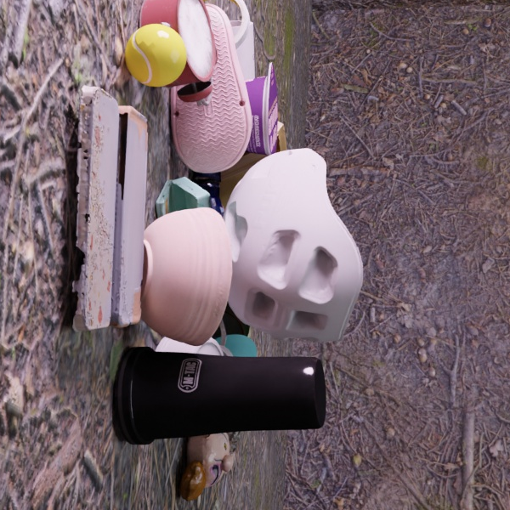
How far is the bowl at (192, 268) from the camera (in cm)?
83.6
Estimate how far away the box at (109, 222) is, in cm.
73.4
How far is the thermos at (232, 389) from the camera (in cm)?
83.1
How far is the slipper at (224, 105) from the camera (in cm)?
102.7
